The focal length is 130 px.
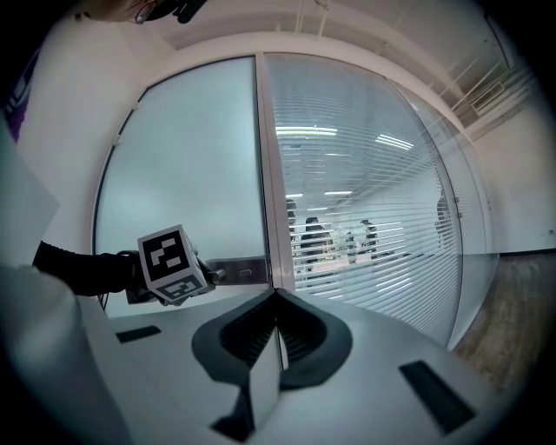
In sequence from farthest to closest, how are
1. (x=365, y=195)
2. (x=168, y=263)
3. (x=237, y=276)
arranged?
(x=365, y=195) → (x=237, y=276) → (x=168, y=263)

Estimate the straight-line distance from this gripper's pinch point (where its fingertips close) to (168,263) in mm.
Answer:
116

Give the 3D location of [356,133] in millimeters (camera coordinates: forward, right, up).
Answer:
(422, 320, 367)

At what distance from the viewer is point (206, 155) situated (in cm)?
38.2

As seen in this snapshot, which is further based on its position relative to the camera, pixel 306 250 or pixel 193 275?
pixel 306 250

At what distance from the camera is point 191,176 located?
37.0 cm

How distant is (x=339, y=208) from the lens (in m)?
0.370

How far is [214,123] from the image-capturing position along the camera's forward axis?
1.327 feet

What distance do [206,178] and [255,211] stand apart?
0.196 metres

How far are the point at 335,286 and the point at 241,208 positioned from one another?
0.349 meters

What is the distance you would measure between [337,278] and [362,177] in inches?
13.48

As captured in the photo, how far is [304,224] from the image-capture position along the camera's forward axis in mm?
355

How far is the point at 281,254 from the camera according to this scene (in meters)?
0.325

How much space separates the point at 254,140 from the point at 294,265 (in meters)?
0.417

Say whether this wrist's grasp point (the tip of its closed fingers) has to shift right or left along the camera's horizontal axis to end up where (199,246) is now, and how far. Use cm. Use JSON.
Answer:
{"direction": "left", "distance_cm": 21.8}

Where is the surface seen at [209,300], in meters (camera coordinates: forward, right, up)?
(0.318, -0.194, -0.218)

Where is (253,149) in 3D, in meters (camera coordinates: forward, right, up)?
(0.391, -0.080, 0.241)

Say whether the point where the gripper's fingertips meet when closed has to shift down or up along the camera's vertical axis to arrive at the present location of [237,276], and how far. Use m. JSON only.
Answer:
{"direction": "down", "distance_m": 0.080}

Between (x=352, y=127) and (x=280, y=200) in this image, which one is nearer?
(x=280, y=200)

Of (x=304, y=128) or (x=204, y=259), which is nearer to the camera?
(x=204, y=259)

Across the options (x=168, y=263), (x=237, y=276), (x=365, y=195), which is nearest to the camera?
(x=168, y=263)

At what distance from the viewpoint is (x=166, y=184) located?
1.188 feet

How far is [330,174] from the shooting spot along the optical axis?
0.385 meters

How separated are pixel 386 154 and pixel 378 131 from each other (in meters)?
0.130

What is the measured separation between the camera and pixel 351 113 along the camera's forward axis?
17.36 inches

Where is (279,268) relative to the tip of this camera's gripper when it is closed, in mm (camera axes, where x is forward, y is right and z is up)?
(213, 11, -59)

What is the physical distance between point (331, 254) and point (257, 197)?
26.4 cm
